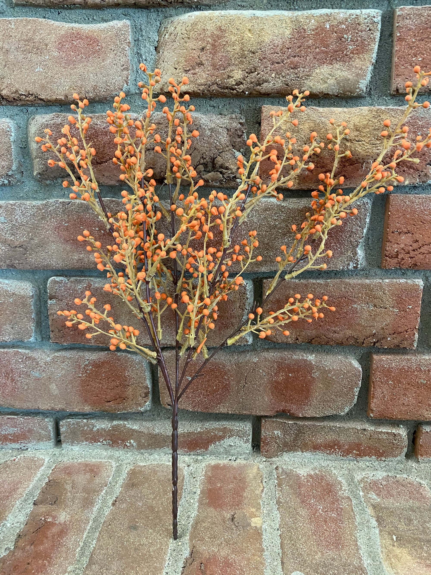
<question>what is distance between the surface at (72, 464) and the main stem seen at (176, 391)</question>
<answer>around 18.3 centimetres</answer>
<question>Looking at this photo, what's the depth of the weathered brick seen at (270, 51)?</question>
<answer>around 49.5 centimetres</answer>
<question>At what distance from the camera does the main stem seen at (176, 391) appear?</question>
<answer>around 46.0 centimetres</answer>
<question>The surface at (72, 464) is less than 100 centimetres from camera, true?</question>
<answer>yes</answer>
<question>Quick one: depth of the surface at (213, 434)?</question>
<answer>around 57.5 centimetres</answer>
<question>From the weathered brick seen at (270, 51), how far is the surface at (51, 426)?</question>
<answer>around 44.3 centimetres</answer>
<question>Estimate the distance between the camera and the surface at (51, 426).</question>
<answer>around 58.8 centimetres</answer>
